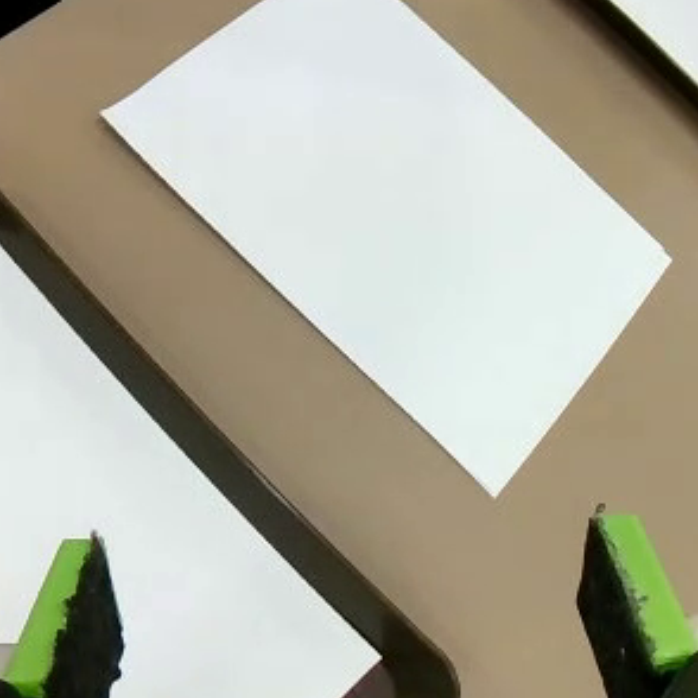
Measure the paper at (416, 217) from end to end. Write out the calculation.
Physical span ≈ 30.0 cm
Endpoints: (222, 32), (586, 379)
Span in the image = √((586 - 222)² + (379 - 32)²) = 503 px
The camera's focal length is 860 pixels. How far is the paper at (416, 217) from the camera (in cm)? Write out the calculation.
Depth = focal length · physical span / span in the image = 860 · 30.0 / 503 = 51.3 cm
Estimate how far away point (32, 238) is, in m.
0.403
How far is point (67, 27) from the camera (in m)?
0.483
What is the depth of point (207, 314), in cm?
43.8
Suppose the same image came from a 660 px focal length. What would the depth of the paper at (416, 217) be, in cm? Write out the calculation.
Depth = focal length · physical span / span in the image = 660 · 30.0 / 503 = 39.4 cm
